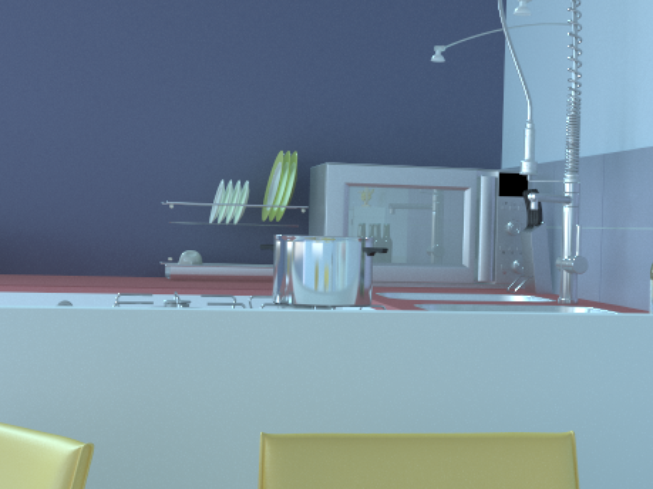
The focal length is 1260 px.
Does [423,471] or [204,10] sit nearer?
[423,471]

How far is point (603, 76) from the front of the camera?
314 centimetres

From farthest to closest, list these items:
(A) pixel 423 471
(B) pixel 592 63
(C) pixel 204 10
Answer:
1. (C) pixel 204 10
2. (B) pixel 592 63
3. (A) pixel 423 471

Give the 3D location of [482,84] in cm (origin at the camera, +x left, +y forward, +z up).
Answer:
(-51, 405, 52)

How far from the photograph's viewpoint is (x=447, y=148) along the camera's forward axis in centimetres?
404

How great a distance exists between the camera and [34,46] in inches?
152

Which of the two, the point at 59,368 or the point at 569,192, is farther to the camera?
the point at 569,192

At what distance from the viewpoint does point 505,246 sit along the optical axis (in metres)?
3.68

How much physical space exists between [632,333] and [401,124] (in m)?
2.25

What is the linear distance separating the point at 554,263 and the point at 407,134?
780 mm

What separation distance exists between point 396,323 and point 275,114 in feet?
7.39

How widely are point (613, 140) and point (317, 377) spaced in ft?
5.08

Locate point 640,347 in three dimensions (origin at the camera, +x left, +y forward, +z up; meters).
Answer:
(-0.47, 1.83, -0.15)

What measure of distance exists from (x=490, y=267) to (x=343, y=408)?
1944mm

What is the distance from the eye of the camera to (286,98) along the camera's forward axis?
396cm

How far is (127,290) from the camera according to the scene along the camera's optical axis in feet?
10.9

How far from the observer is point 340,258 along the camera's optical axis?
1916 mm

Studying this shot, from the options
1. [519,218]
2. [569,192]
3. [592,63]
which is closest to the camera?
[569,192]

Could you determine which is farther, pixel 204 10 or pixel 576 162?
pixel 204 10

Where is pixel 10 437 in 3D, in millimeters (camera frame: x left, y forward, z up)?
(329, 1364, -202)

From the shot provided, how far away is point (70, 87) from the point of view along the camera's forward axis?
3.87 metres

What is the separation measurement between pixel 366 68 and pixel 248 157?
465mm

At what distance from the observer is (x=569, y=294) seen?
2.96 m
